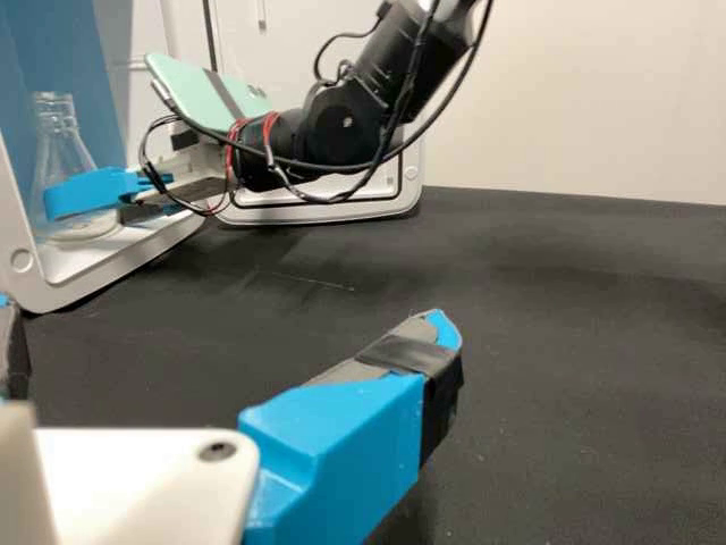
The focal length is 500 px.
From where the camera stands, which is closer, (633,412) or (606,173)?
(633,412)

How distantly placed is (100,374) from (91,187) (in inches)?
7.27

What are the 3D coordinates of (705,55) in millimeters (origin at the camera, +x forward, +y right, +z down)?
(636, 426, -271)

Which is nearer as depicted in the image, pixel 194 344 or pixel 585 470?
pixel 585 470

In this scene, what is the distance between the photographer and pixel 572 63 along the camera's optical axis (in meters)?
0.677

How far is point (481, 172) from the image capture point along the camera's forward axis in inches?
29.79

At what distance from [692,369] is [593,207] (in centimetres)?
36.5

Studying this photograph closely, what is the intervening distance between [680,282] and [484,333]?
214mm

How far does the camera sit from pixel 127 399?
0.337m

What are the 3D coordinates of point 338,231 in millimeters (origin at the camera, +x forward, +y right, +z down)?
(618, -27, -53)

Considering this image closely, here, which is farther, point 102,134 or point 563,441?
point 102,134

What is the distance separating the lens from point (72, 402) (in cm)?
33.5

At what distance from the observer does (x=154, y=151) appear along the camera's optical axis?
59.2 cm

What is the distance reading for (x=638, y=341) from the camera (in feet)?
1.280

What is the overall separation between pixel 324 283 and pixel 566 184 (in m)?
0.434

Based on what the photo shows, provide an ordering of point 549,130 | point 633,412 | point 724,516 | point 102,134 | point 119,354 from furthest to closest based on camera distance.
point 549,130, point 102,134, point 119,354, point 633,412, point 724,516

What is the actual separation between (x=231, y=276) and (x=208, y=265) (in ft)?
0.142

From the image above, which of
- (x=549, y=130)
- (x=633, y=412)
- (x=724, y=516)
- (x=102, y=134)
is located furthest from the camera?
(x=549, y=130)

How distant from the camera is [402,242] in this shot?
0.579 meters

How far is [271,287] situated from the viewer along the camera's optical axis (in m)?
0.483

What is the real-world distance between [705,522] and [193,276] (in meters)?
0.439

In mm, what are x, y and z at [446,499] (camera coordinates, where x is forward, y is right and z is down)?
(262, 44, 115)

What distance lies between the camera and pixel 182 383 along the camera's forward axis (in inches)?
13.84
